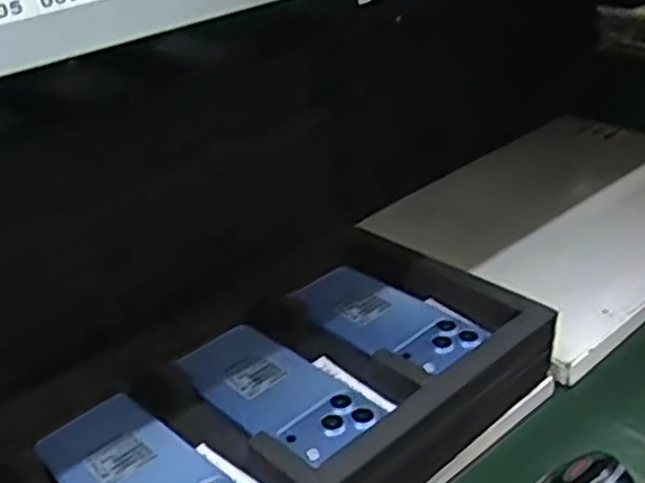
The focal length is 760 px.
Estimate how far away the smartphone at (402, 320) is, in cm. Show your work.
Opposite edges: (301, 288), (467, 353)
Actual span across the view ≈ 13.6 cm
Apparent span = √((467 − 301)² + (353 − 288)²) = 178 px
Distance = focal length × actual span / apparent span = 760 × 13.6 / 178 = 58.1 cm
